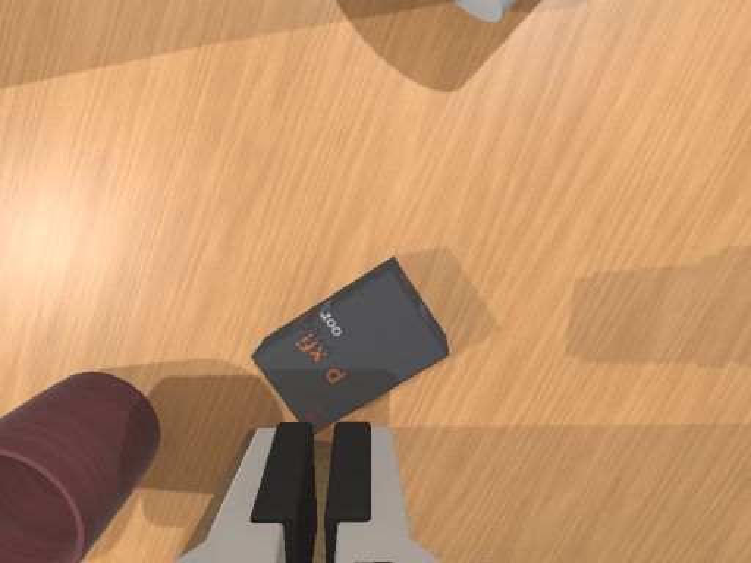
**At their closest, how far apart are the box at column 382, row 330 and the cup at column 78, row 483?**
48 millimeters

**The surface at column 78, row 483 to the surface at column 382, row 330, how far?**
94 millimeters

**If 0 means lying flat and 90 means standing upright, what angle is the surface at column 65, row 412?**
89°

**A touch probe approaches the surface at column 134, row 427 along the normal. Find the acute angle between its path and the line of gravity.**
88°

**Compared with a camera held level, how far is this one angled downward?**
76°

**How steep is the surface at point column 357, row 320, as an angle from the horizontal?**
0°

